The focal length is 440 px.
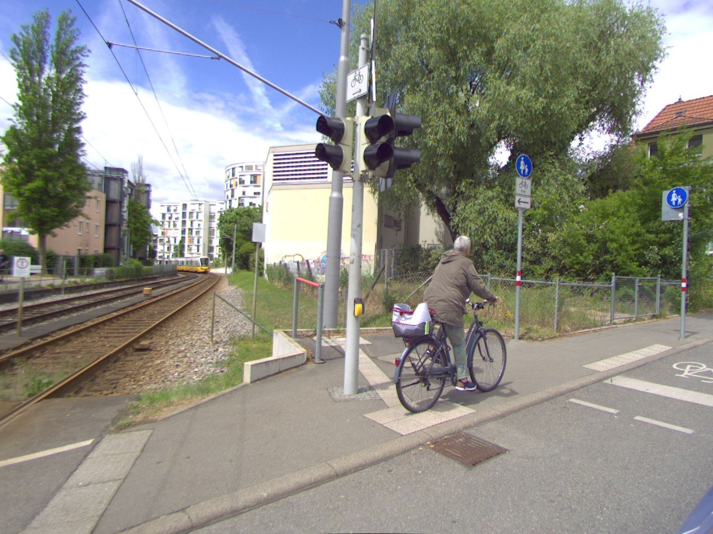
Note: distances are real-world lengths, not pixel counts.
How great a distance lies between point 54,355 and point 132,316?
6.61 m

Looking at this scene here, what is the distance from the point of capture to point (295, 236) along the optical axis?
32.6m

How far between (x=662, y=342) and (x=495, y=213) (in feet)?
37.8

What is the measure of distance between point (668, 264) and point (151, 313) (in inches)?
687

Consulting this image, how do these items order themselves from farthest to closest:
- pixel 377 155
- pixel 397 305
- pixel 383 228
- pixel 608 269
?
pixel 383 228
pixel 608 269
pixel 377 155
pixel 397 305

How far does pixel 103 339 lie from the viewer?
399 inches

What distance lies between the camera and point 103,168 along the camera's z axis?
2118 inches

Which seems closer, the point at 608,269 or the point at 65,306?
the point at 608,269

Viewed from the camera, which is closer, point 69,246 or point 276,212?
point 276,212

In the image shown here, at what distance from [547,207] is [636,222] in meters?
3.76

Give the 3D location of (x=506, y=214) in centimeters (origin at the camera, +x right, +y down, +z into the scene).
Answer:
(652, -220, 1893)

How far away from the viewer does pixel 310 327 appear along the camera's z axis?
8.26 m

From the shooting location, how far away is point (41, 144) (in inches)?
1275

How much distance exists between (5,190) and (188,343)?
30.9 m

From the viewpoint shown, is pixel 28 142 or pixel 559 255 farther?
pixel 28 142

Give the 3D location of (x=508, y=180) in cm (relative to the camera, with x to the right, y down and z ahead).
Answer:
(693, -378, 1978)

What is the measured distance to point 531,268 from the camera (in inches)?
726

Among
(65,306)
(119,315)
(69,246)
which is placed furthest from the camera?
(69,246)

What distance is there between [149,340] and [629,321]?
36.6 ft

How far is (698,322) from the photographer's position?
36.0 feet

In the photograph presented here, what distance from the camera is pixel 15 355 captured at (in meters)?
7.74

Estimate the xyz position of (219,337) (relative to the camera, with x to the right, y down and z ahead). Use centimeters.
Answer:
(-316, 158, 1040)

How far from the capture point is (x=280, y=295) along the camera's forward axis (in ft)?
67.6
